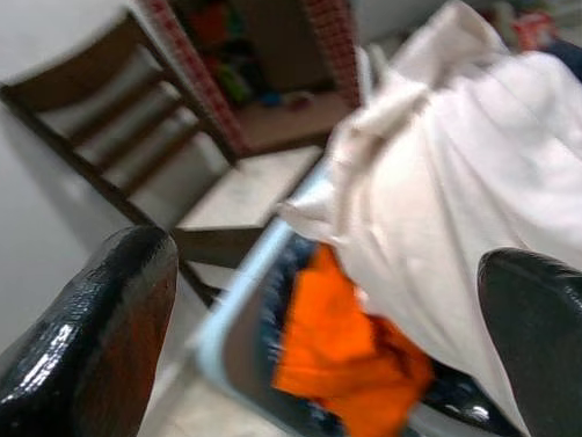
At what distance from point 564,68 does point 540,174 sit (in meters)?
0.068

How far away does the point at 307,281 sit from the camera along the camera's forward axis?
14.05 inches

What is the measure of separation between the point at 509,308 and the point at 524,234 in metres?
0.131

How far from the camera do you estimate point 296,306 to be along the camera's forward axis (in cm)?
34.4

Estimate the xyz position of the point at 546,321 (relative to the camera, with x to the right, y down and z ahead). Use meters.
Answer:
(0.043, 0.017, 0.077)

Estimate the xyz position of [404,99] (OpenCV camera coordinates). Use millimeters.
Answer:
(75, -79, 311)

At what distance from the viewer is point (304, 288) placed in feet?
1.157

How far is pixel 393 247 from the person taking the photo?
254 millimetres

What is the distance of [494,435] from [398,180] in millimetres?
152

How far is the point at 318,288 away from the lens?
0.346m

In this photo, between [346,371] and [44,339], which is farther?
[346,371]

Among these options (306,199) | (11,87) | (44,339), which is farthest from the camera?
(11,87)

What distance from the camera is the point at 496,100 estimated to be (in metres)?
0.261

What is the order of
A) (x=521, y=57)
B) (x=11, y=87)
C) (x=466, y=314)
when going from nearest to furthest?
(x=466, y=314) → (x=521, y=57) → (x=11, y=87)

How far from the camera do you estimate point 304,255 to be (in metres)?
0.411

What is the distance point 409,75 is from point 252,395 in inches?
10.73

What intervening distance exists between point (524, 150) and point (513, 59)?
7.7 cm

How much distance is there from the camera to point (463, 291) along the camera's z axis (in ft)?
0.713

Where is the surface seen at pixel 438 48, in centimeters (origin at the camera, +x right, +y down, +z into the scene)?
(9.5, -10.9, 30.1)

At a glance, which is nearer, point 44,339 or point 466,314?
point 44,339

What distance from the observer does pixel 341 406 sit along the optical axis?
31.2 centimetres

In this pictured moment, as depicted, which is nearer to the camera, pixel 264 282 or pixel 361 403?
pixel 361 403
